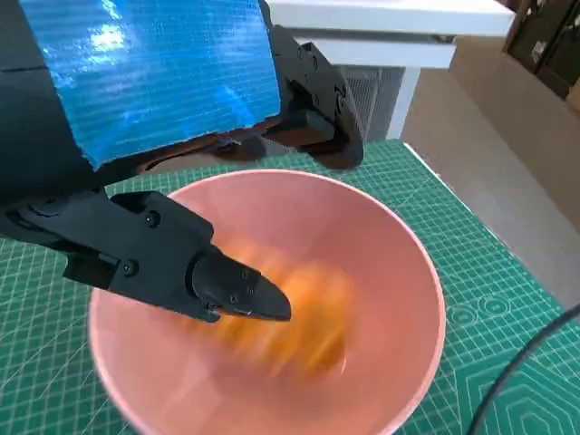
Distance of the surface at (486, 391) from the lens?
A. 1.7in
B. 3.1in
C. 5.7in
D. 10.4in
D.
From the camera, how far is the surface at (79, 357)?
A. 10.3in
B. 6.5in
A.
Which one is closer to the lens, the surface at (336, 38) or the surface at (15, 413), in this image?
A. the surface at (15, 413)
B. the surface at (336, 38)
A.
between the surface at (347, 52) and the surface at (356, 94) which is further from camera
A. the surface at (356, 94)
B. the surface at (347, 52)
A.
quick q: the surface at (398, 202) under 37in from the cam?
A. Yes
B. No
A.
how far apart the surface at (398, 202) and the surface at (15, 413)
A. 27.4in
B. 15.3in
C. 49.4in
B.
How far from the surface at (486, 391) is the surface at (336, 38)?
A. 32.7in
B. 55.9in
A.
